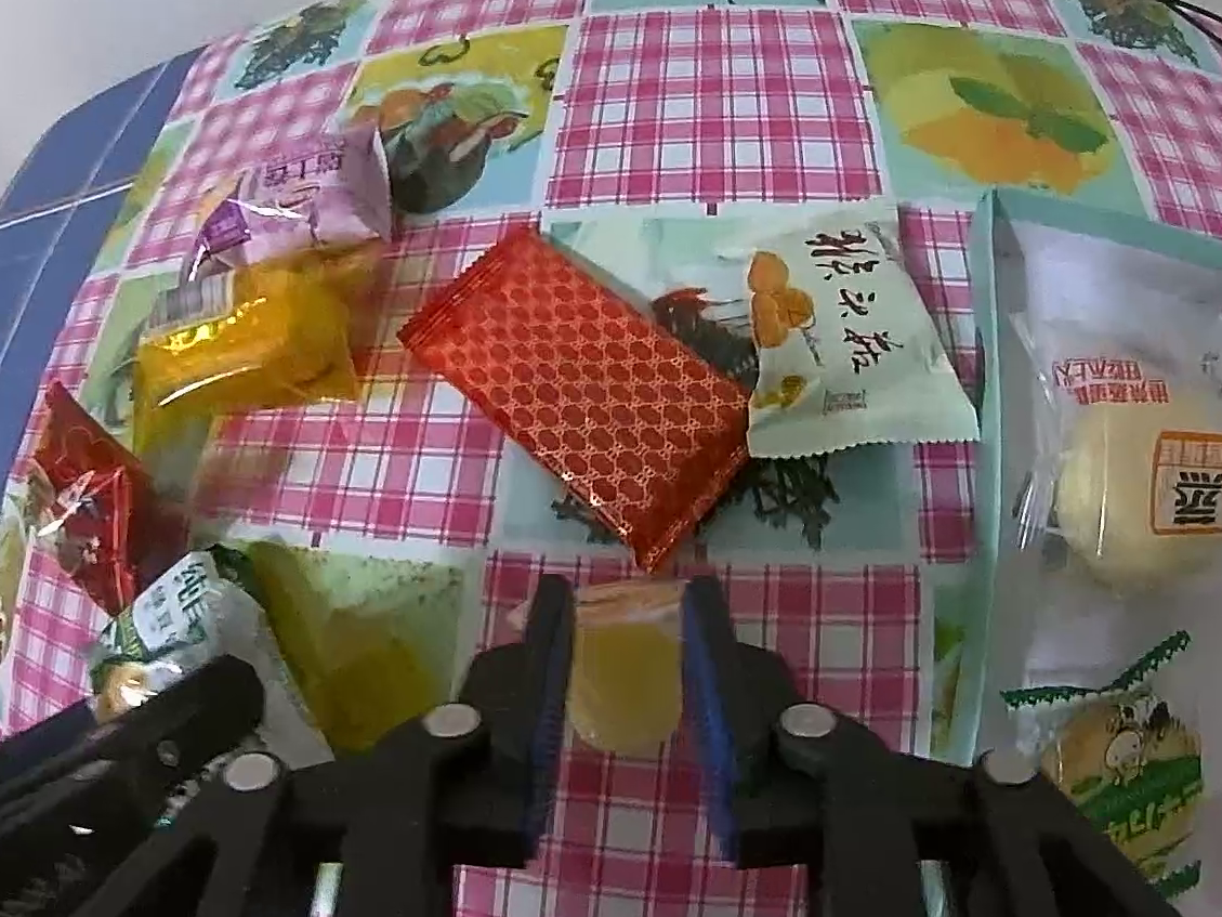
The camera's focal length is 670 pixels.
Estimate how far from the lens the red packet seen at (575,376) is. 19.4 cm from the camera.
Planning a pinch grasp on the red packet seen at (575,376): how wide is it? Something like 5.3 cm.
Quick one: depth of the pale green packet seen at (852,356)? The pale green packet seen at (852,356) sits about 17.0 cm away.
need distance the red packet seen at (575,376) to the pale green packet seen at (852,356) ~7.9 cm
